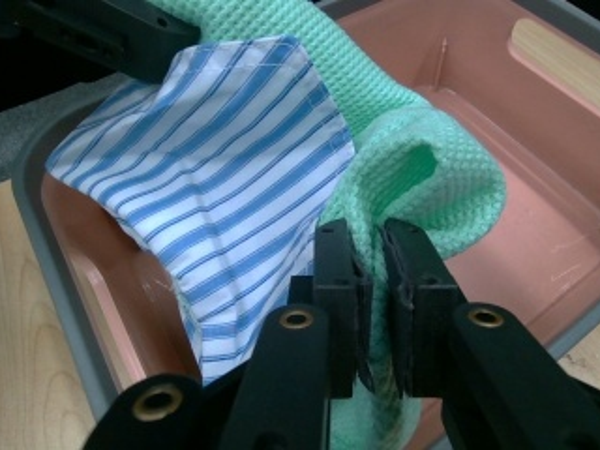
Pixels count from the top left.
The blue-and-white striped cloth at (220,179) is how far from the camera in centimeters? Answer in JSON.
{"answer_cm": 12.8}
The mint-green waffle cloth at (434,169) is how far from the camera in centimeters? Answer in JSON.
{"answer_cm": 9.3}
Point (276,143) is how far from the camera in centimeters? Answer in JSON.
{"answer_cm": 12.8}
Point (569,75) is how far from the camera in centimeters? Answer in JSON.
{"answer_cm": 21.5}
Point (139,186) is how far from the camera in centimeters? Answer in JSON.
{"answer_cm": 13.6}
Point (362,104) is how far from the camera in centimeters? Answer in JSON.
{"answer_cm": 11.9}
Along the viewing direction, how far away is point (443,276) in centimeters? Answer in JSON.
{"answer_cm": 7.3}
